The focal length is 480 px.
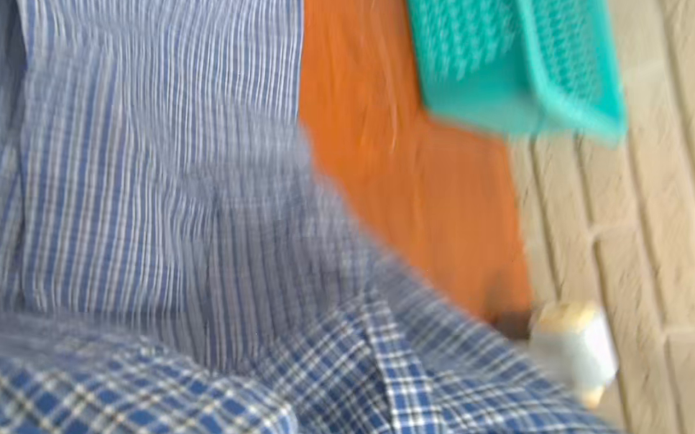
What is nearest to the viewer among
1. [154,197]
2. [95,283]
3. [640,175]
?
[95,283]

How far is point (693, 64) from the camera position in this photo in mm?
592

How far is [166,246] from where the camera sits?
0.225 meters

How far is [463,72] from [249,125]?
0.224 metres

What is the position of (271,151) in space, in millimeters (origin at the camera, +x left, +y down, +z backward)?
(49, -37, -299)

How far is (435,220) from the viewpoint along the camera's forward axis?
0.469 m

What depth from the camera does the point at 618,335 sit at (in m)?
0.619

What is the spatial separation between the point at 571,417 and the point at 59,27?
0.820ft

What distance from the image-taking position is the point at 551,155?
66.2 cm

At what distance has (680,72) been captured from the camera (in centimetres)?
59.9

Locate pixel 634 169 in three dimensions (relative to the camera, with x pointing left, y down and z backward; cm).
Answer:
(-29.7, -4.3, -61.5)

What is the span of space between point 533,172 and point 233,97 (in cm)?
47.6

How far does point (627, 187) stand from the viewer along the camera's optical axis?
0.618 m

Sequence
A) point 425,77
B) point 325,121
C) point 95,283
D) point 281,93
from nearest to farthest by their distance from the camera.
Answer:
point 95,283
point 281,93
point 325,121
point 425,77

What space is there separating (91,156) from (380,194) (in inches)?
9.62

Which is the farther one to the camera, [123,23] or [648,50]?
[648,50]

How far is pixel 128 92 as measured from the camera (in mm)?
229

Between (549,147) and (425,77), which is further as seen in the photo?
(549,147)

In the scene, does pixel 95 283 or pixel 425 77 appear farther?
pixel 425 77

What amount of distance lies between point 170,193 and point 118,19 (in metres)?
0.087

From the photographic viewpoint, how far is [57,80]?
201mm

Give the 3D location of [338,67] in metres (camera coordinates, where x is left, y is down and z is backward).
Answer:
(0.012, -0.106, -0.395)

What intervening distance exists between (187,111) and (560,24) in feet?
1.604
